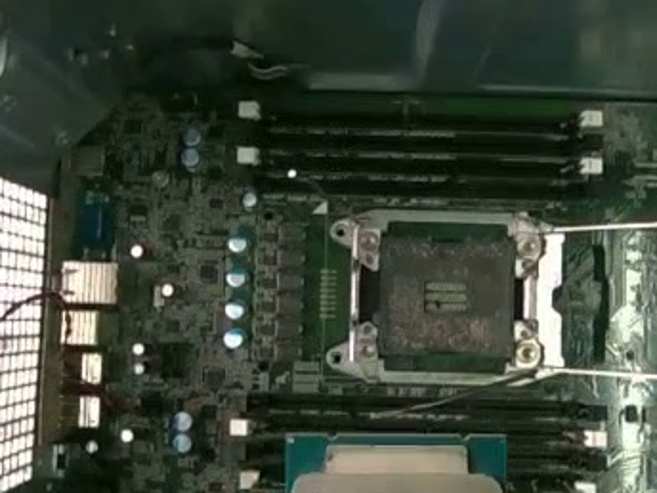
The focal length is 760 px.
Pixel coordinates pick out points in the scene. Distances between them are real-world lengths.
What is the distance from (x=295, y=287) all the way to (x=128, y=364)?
8.0 centimetres

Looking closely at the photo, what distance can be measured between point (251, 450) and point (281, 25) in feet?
0.569

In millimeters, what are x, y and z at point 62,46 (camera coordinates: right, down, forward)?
(-86, -65, 248)

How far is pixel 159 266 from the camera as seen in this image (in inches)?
13.38

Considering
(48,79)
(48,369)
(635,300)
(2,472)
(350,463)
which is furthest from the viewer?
(635,300)

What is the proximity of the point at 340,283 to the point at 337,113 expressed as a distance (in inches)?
3.00

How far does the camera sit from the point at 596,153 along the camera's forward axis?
0.320 meters

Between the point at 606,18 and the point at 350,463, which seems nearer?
the point at 350,463

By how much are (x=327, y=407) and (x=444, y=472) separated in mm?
180

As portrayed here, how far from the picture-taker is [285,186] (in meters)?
0.339

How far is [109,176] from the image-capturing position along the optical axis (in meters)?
0.342

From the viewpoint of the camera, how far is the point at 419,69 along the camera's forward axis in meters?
0.308

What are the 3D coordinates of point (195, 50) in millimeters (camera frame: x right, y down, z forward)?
(-52, -76, 298)

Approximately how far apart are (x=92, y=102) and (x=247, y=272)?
9.8 centimetres

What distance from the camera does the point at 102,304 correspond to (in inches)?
12.29

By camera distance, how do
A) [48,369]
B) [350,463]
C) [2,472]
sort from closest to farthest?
[350,463] → [2,472] → [48,369]

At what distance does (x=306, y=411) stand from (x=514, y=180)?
13.7 centimetres

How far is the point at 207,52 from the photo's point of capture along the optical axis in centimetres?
29.8

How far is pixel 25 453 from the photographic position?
11.44 inches

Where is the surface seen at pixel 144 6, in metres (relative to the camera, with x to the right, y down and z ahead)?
(-0.060, -0.078, 0.249)

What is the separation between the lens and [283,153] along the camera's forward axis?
33.8 cm

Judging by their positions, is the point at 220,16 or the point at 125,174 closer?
the point at 220,16

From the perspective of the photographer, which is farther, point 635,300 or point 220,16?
point 635,300
